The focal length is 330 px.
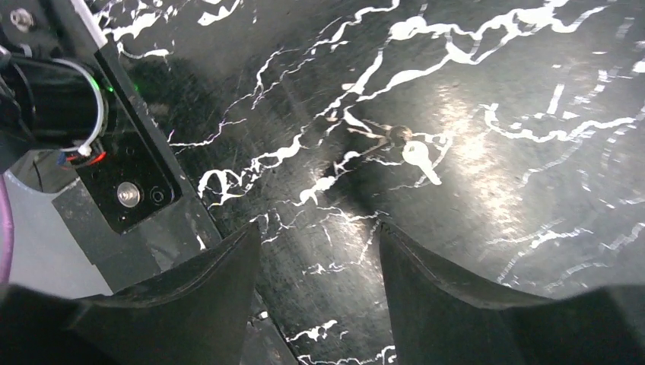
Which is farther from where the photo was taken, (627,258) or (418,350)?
(627,258)

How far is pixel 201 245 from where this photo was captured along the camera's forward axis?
0.858 feet

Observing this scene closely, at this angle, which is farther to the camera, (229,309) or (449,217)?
(449,217)

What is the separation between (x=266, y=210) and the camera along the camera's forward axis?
0.792 ft

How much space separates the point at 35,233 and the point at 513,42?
1.314ft

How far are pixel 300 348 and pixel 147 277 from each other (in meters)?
0.139

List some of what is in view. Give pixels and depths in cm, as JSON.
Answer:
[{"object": "silver key", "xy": [420, 161], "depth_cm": 21.4}]

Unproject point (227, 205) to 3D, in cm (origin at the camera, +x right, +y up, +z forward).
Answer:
(-7.1, -1.5, 24.7)

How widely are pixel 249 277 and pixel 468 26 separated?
0.186 metres

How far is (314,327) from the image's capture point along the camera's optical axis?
0.252m

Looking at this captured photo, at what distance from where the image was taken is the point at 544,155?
19.9cm

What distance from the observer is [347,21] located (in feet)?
0.679

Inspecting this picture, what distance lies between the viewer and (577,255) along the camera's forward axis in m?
0.206

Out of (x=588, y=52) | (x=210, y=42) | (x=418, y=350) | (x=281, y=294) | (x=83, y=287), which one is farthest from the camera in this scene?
(x=83, y=287)

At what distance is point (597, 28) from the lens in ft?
0.598

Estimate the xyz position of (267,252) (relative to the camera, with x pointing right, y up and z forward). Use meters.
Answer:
(-0.042, -0.050, 0.248)

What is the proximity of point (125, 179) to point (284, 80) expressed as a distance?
0.493ft

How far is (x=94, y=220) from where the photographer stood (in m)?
0.273
